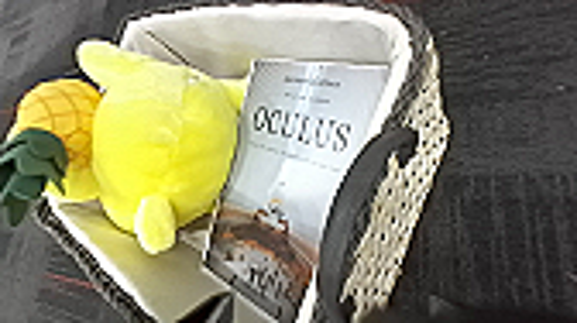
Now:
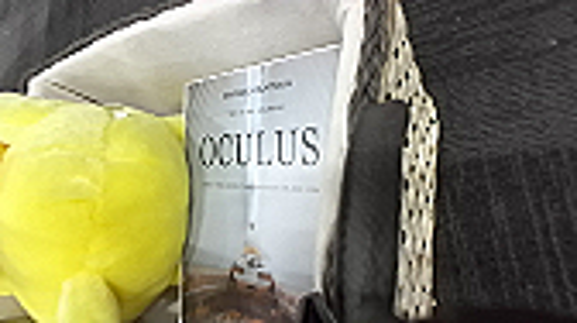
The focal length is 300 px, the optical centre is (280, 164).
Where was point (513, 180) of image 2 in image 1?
[513, 194]
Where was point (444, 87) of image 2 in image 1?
[466, 112]
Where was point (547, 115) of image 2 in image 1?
[549, 145]
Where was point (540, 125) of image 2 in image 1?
[542, 153]
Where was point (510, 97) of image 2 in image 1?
[519, 127]
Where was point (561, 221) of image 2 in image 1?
[547, 231]
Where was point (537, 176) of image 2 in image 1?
[533, 194]
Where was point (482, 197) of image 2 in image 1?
[486, 205]
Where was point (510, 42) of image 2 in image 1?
[526, 83]
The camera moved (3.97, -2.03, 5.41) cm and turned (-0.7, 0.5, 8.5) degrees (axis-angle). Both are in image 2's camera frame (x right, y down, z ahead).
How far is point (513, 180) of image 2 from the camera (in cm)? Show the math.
Match in image 1: (513, 194)
Lens distortion: small
Corrected for the turn = (513, 194) rotated by (0.7, -0.5, -8.5) degrees = (510, 156)
Shift in y = 156 - 180 = -24 px
Pixels from centre = 156 - 164 = -8 px
Depth = (focal length * move down - pixels from centre * move ahead) / shift = (300 * (-2.03) - (-8) * 5.41) / (-24) = (-609 - (-43.28)) / (-24) = -565.72 / (-24) = 23.6 cm
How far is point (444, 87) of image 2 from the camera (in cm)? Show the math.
Match in image 1: (466, 112)
Lens distortion: small
Corrected for the turn = (466, 112) rotated by (0.7, -0.5, -8.5) degrees = (453, 82)
Shift in x = 453 - 444 = 9 px, too small to triangulate
Estimated depth: about 27.0 cm
